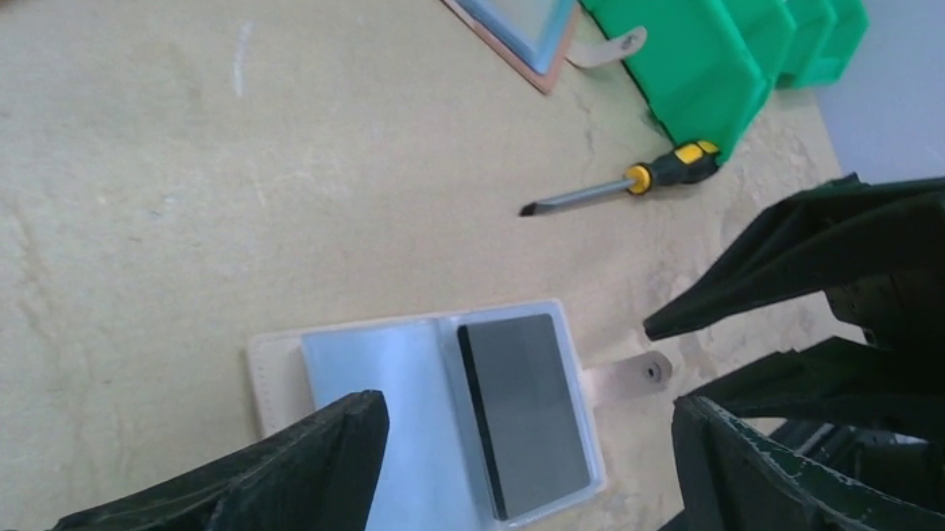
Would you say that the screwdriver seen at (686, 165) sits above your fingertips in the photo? Yes
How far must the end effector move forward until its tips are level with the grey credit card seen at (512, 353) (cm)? About 8.4 cm
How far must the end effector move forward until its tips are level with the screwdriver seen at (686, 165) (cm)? About 25.6 cm
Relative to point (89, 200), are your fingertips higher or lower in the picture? Lower
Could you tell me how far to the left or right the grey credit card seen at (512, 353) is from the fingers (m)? Left by 0.013 m
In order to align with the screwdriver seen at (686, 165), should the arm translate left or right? Right
